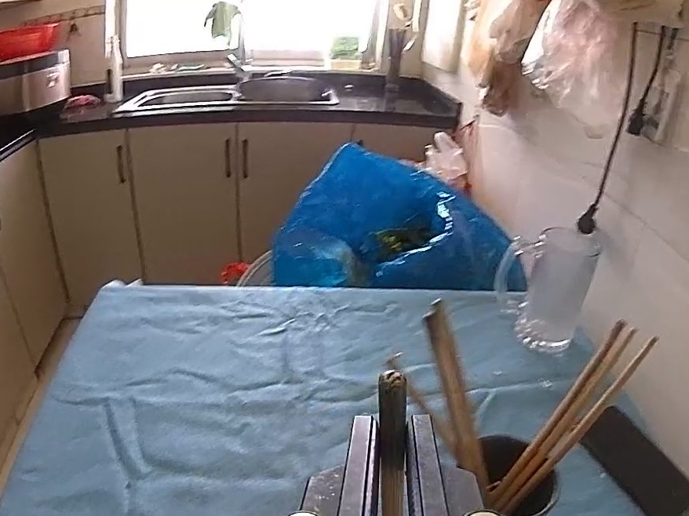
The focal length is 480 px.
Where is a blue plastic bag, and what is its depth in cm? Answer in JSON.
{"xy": [368, 203], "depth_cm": 91.0}
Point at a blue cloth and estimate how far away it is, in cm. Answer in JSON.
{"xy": [185, 423], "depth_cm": 44.8}
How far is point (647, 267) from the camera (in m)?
0.676
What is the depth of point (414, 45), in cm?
174.8
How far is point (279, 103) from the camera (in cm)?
143.7
